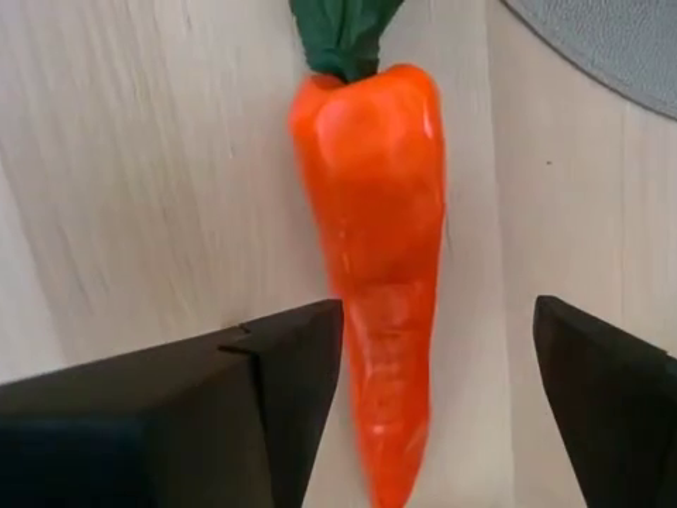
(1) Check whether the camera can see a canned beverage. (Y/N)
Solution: N
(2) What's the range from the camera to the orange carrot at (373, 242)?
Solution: Somewhere near 4.6 in.
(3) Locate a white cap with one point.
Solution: I don't see any white cap in this image.
